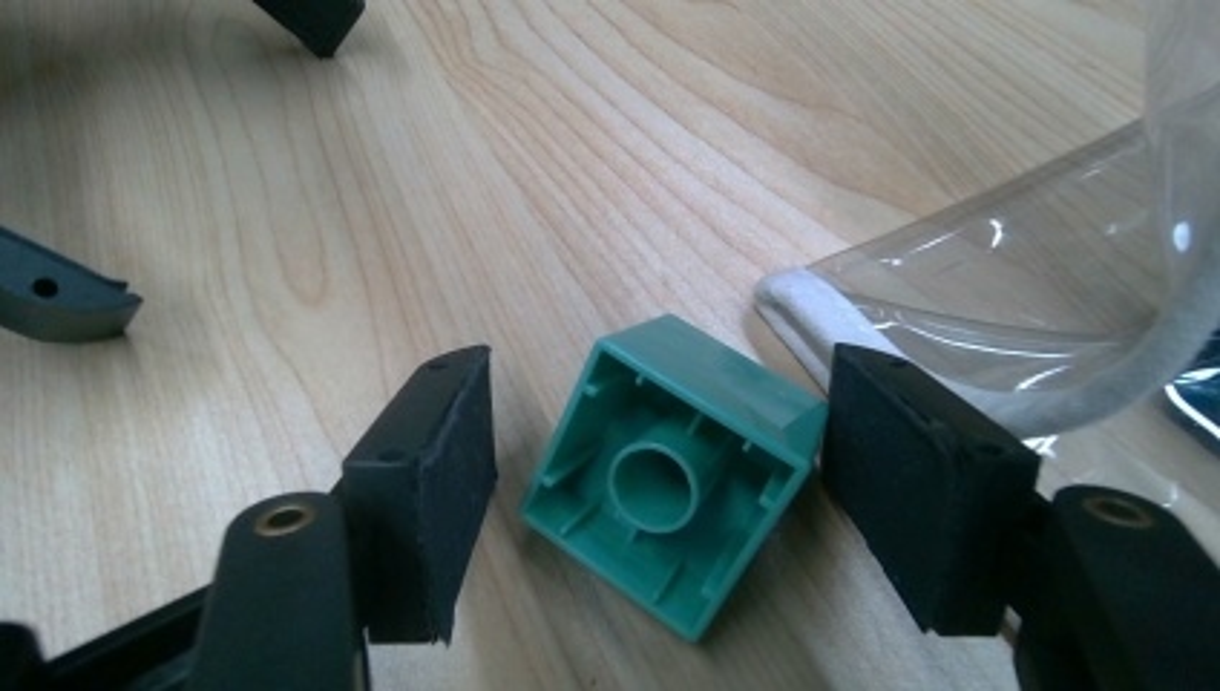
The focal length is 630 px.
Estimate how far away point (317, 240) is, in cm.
13.1
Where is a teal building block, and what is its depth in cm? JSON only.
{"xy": [674, 467], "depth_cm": 9.1}
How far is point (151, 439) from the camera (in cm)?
10.8
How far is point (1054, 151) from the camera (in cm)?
15.0
